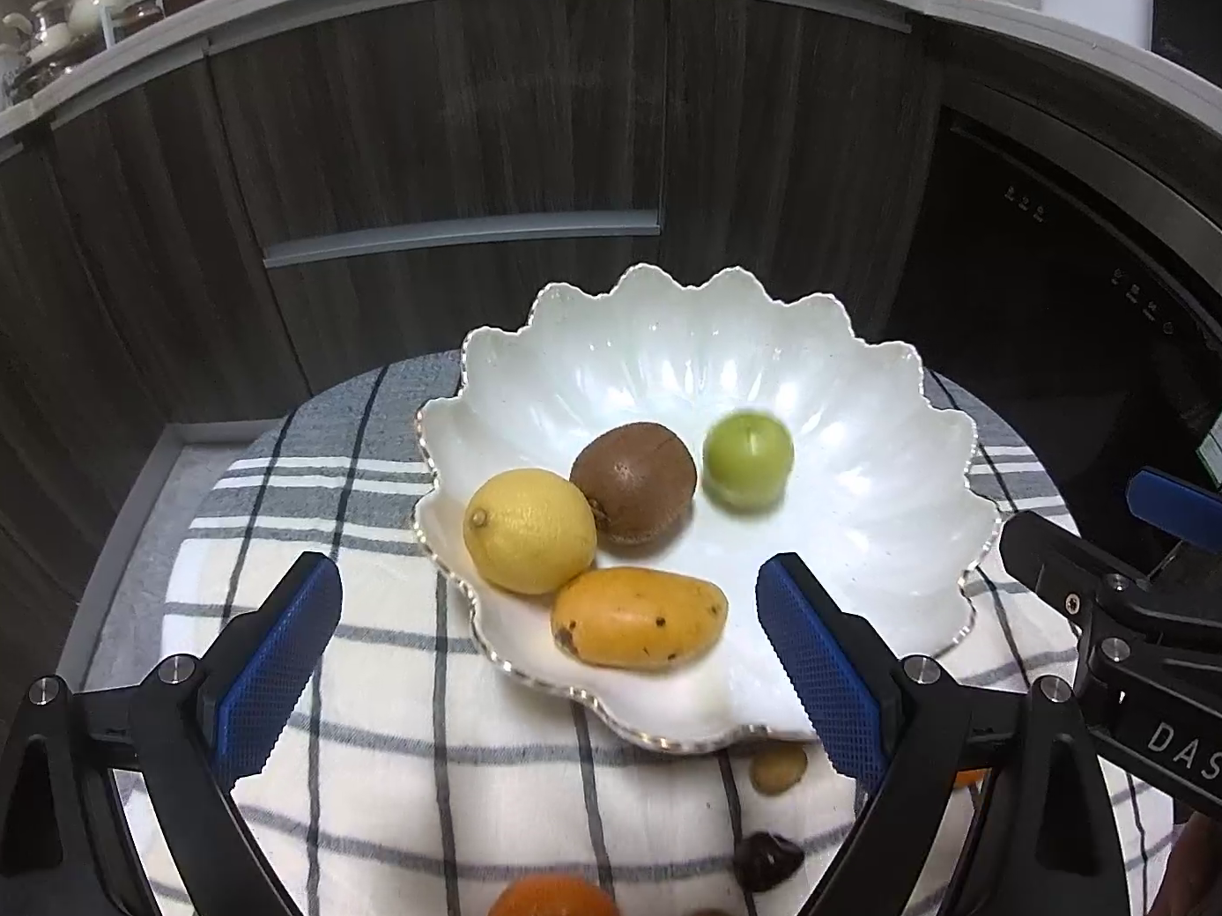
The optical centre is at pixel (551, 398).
1. Please state where the lemon is relative to the camera as three numbers (x, y, z) in inches, using axes x right, y down, z forward.
(-0.3, 1.9, 8.1)
2. Using the camera axes x right, y down, z forward, what are the x, y, z coordinates of the kiwi in inches?
(1.5, 1.4, 9.5)
3. What is the position of the small mango expressed in the camera frame? Axes: x right, y down, z forward. Answer in inches.
(1.3, 3.2, 7.7)
